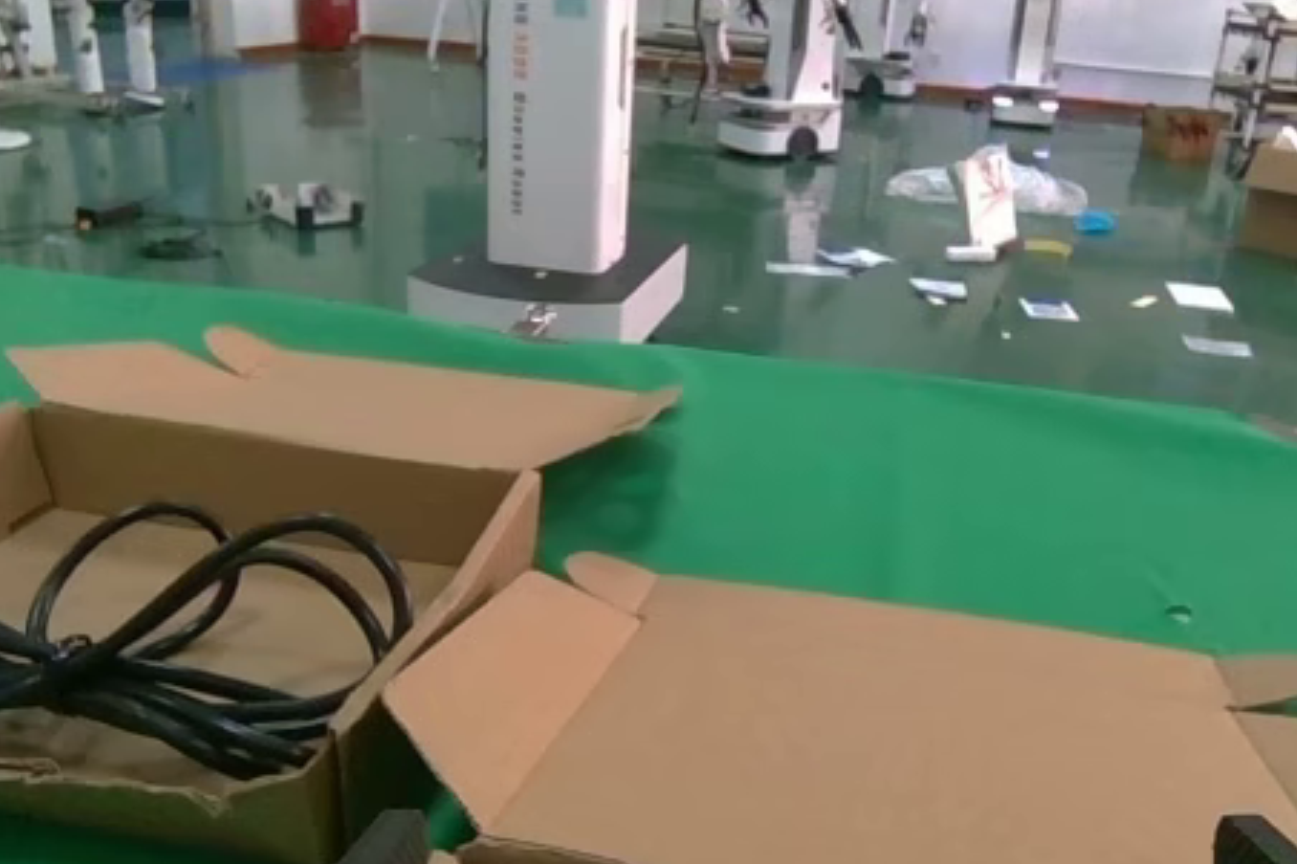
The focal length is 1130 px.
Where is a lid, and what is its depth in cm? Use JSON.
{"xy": [133, 380], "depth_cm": 59.3}
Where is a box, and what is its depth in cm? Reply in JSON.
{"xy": [936, 810], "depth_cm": 32.9}
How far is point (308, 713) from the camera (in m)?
0.370
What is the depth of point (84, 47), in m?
5.317
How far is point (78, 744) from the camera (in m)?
0.383
